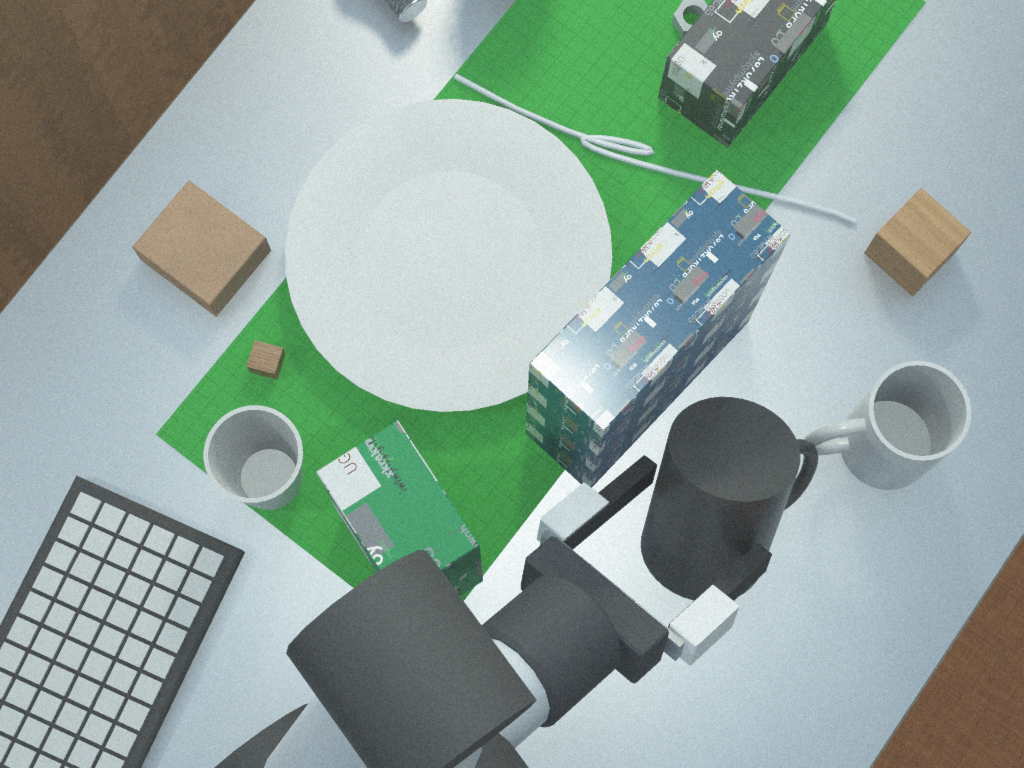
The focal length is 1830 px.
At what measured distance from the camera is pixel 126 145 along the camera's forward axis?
1.900 meters

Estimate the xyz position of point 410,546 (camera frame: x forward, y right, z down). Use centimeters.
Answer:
(110.9, -6.2, 9.9)

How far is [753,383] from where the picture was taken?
1.310m

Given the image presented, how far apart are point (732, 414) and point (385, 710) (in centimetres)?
42.4

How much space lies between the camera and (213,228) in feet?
4.270

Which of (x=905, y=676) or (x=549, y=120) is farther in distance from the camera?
(x=549, y=120)

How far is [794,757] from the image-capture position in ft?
4.096

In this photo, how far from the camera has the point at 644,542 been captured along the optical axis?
1.229m

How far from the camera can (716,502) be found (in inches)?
44.83

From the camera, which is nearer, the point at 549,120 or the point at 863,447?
the point at 863,447

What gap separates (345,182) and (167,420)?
0.215m

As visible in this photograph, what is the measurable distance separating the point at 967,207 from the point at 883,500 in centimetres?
23.0

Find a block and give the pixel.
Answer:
(917,242)

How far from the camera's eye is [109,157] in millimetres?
1881

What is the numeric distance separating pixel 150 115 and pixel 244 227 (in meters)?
0.655

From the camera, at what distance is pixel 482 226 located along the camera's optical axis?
1332 mm

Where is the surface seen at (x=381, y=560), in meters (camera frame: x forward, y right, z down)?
(1.107, -0.079, 0.107)
